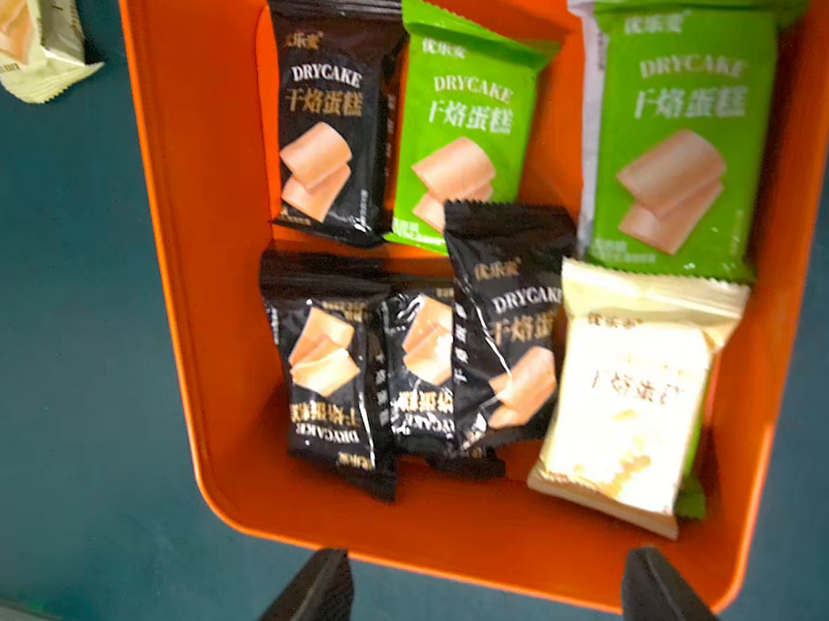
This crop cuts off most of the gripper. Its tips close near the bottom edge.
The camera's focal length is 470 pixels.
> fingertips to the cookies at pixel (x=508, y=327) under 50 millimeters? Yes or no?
no
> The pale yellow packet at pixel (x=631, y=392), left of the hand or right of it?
right
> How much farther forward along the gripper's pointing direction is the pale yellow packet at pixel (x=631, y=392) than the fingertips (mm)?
68 millimeters
